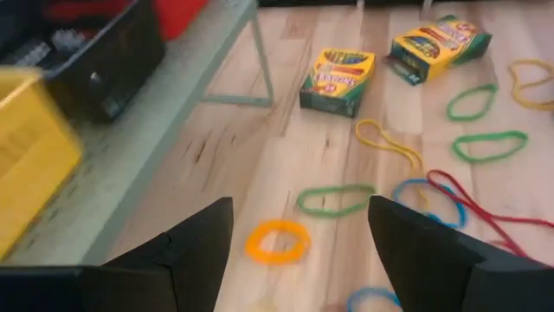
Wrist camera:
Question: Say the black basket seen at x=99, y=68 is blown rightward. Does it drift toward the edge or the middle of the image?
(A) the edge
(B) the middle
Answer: (B) the middle

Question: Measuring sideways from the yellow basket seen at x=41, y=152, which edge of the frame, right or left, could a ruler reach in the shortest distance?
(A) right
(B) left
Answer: (B) left

